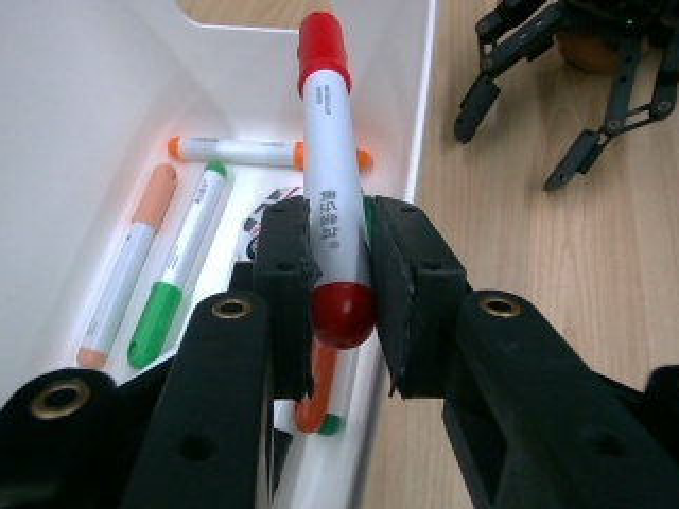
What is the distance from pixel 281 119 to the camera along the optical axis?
29.2cm

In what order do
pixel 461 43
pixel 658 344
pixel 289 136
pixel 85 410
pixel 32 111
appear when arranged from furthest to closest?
1. pixel 461 43
2. pixel 289 136
3. pixel 658 344
4. pixel 32 111
5. pixel 85 410

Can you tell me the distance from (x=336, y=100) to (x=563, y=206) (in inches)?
7.51

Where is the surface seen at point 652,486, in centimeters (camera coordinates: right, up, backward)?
(3.2, -2.4, -4.9)

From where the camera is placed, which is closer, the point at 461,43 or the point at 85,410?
the point at 85,410

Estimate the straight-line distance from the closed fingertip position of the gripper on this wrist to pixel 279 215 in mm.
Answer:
13

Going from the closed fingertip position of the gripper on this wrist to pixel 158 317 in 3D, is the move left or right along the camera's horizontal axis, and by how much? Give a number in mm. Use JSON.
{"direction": "left", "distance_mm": 98}

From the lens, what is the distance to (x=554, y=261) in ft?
0.893

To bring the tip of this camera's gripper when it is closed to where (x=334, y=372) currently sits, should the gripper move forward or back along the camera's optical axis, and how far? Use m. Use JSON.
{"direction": "forward", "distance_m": 0.129}

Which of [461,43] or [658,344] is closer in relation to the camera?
[658,344]

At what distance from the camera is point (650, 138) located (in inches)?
11.97

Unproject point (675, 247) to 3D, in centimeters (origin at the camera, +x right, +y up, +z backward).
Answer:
(19.1, 0.4, -27.2)

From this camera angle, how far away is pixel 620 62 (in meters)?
0.250

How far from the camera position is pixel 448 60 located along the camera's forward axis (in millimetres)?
342

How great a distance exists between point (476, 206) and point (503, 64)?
0.274ft

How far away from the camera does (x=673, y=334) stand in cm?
25.1

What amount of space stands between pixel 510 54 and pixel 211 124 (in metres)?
0.188

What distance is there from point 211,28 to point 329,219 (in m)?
0.181

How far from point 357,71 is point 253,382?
220 millimetres

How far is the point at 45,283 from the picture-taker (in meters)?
0.232

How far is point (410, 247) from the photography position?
0.090m

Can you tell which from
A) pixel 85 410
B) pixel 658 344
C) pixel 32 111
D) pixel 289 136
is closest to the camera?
pixel 85 410

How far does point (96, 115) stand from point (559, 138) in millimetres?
286

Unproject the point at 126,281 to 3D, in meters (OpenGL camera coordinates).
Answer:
(-0.124, -0.015, -0.260)

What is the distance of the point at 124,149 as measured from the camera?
0.276 meters

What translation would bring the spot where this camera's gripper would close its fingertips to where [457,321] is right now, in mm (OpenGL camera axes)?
(22, -16, 28)

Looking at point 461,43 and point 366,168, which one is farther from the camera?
point 461,43
